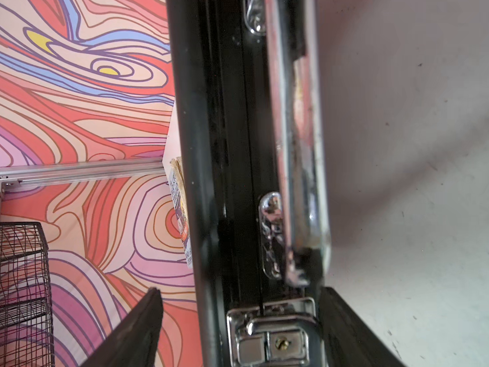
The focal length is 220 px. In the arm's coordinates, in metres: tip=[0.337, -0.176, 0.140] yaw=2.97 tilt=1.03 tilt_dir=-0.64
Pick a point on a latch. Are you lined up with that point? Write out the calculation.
Latch: at (274, 336)
Spot straight below the gripper: (235, 303)
Gap right in the picture ≈ 0.017 m
Gap up in the picture ≈ -0.005 m
Picture right, in the arm's axes = (cos(yaw), sin(yaw)) = (cos(2.97), sin(2.97)) = (-0.985, 0.171)
Picture up, in the arm's axes = (-sin(yaw), cos(yaw)) = (-0.171, -0.985)
Move = gap right * picture right + gap up * picture up = 0.017 * (-0.985, 0.171) + (-0.005) * (-0.171, -0.985) = (-0.016, 0.008) m
New position = tip + move = (0.337, -0.176) + (-0.016, 0.008) = (0.321, -0.168) m
Length of the move = sqrt((-0.016)^2 + 0.008^2) = 0.018 m
Lined up (within 0.02 m)? 0.018 < 0.02, so yes
